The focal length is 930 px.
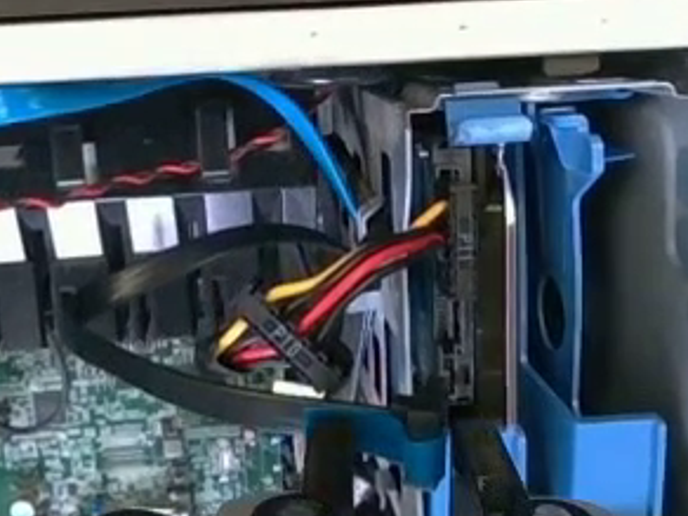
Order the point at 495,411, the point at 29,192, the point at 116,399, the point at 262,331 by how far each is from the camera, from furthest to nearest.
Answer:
the point at 116,399 > the point at 29,192 > the point at 495,411 > the point at 262,331

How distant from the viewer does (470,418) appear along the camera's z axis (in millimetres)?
215

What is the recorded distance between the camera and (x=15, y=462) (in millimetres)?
344

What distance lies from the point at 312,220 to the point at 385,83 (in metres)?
0.04

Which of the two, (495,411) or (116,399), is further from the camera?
(116,399)

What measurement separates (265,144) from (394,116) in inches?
1.94

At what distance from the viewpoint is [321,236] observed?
24.7 centimetres

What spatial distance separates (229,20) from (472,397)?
0.10 meters

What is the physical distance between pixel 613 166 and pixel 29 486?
23.9cm

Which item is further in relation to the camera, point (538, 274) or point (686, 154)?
point (538, 274)

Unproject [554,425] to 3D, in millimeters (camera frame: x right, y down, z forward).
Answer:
(50, 39, 224)

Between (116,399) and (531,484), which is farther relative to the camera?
(116,399)

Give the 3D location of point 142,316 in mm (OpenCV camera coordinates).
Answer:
(-56, 16, 260)

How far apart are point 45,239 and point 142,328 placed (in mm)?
37

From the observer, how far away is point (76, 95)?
18.0 cm

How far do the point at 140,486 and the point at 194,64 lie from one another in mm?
226

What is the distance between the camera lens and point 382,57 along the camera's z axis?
0.565ft

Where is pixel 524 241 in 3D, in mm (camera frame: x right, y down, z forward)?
(47, -5, 244)

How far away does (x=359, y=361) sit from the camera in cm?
27.3

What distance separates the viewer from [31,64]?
165mm

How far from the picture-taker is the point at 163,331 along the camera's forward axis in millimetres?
261

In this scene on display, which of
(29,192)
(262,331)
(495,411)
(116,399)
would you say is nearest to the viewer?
(262,331)

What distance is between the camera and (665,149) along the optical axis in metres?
0.23
